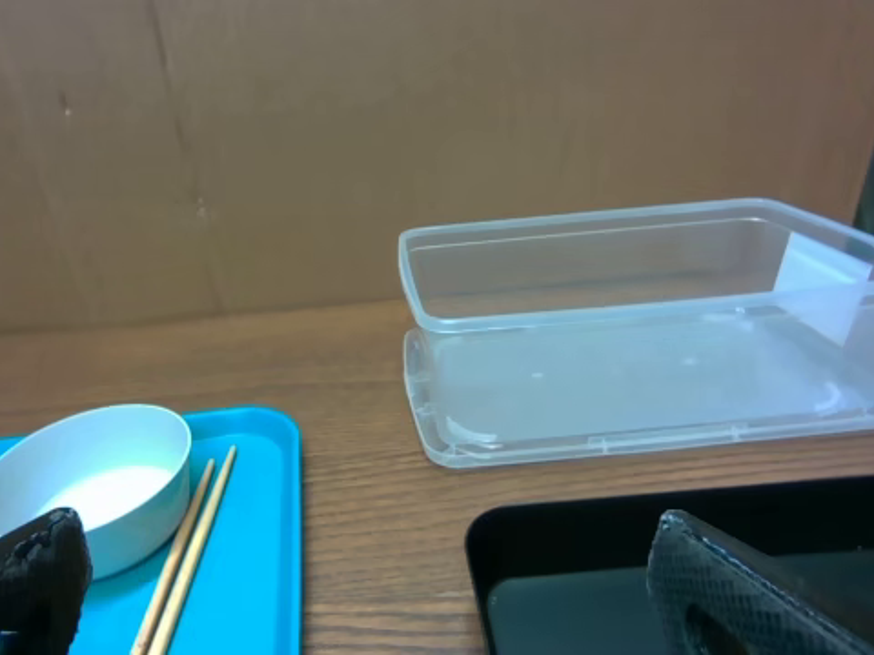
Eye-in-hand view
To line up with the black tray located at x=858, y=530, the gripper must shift right.
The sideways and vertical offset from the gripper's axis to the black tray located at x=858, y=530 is 24.7 centimetres to the right and 14.5 centimetres down.
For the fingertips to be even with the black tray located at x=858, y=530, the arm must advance 15.5 centimetres.
